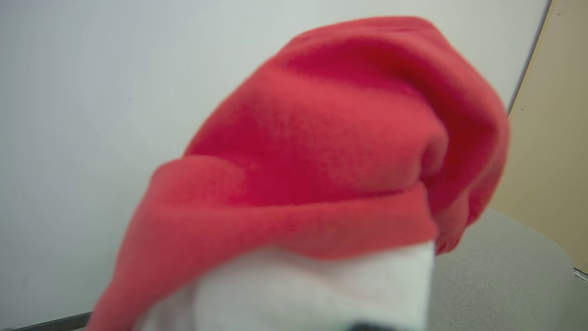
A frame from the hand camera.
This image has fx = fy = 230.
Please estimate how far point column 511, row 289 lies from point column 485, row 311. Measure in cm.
Somewhere around 10.8 centimeters.
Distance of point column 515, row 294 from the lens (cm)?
38.2 centimeters, roughly.
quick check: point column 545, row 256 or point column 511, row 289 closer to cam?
The nearer one is point column 511, row 289.
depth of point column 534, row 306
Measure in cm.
About 36.8 centimeters from the camera.
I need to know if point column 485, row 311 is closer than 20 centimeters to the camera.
No.
